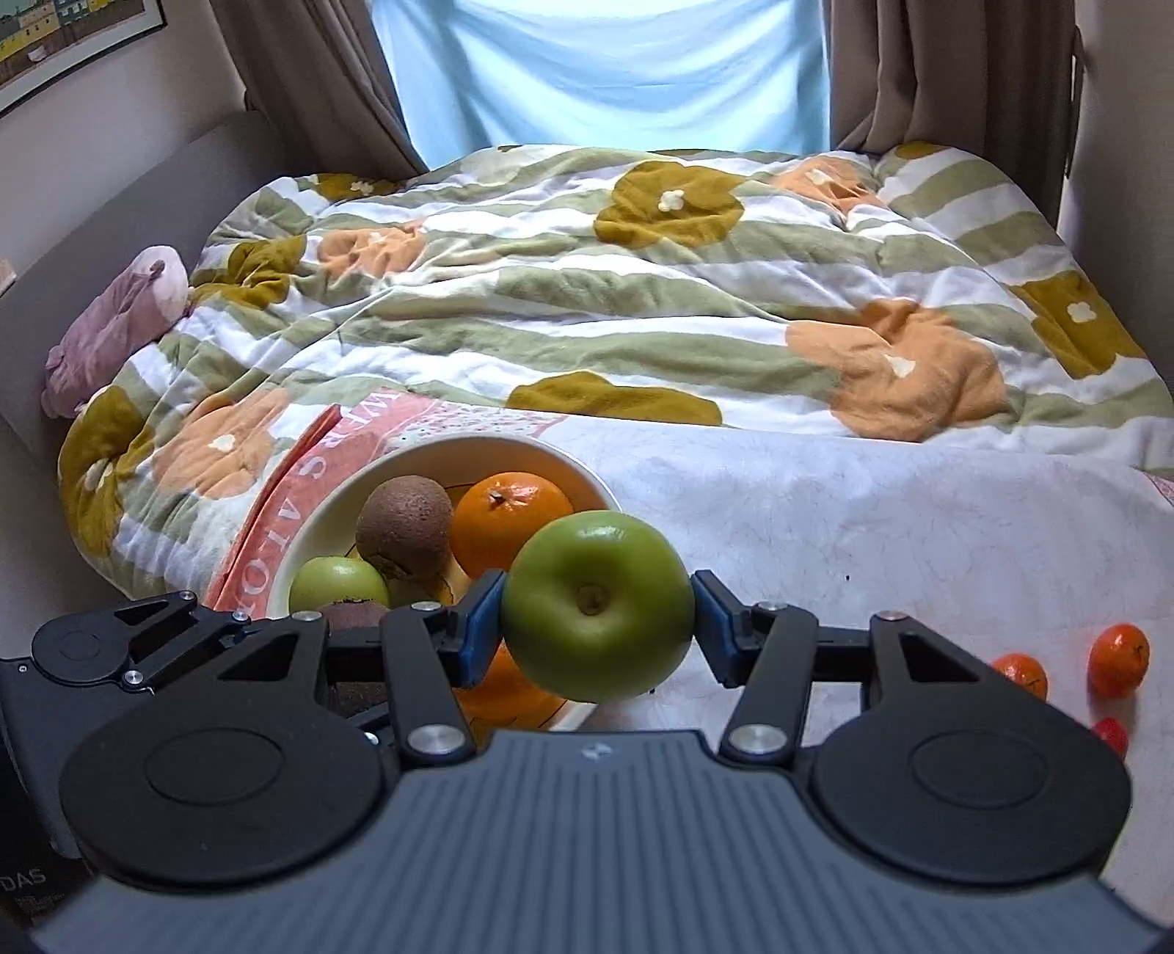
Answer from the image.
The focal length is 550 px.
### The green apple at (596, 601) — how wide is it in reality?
4.4 centimeters, roughly.

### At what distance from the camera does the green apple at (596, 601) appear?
Depth: 11.9 centimeters.

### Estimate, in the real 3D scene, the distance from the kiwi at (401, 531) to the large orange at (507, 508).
Around 6.2 centimeters, point to point.

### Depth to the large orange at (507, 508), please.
Its depth is about 24.8 centimeters.

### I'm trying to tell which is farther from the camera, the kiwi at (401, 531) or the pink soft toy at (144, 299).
The pink soft toy is more distant.

